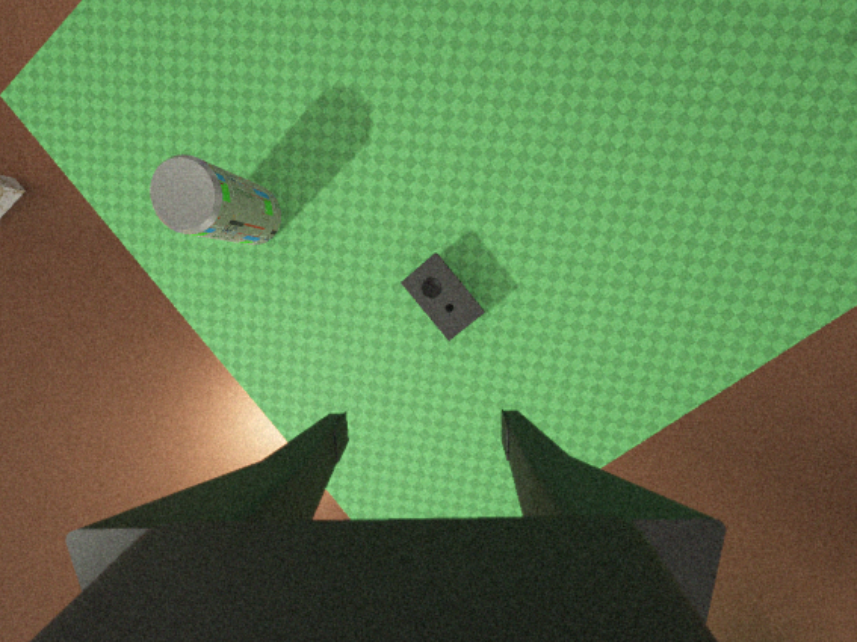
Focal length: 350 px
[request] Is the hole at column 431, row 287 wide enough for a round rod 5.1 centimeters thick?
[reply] Nope.
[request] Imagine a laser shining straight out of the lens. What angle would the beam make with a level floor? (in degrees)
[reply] Approx. 80 deg.
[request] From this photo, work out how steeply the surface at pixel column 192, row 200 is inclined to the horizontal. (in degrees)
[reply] Approx. 0 deg.
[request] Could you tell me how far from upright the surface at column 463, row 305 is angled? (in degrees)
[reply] Approx. 89 deg.
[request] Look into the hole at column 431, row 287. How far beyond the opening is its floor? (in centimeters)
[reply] Approx. 1.2 centimeters.
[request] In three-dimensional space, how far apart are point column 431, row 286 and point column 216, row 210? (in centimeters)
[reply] Approx. 22.5 centimeters.
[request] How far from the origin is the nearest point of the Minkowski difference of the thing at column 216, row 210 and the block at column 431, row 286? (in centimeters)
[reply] Approx. 17.2 centimeters.
